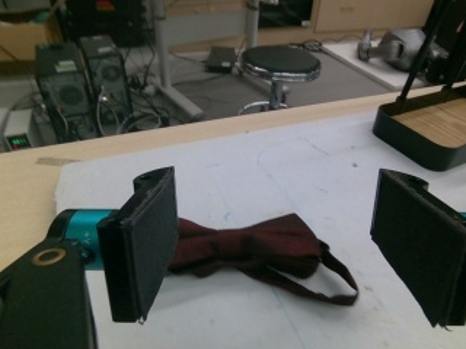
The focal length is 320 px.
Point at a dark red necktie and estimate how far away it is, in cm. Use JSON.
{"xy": [275, 246], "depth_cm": 20.3}
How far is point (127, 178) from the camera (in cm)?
28.2
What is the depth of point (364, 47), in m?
2.564
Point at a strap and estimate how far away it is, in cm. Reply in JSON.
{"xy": [264, 274], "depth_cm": 21.0}
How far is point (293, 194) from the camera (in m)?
0.280
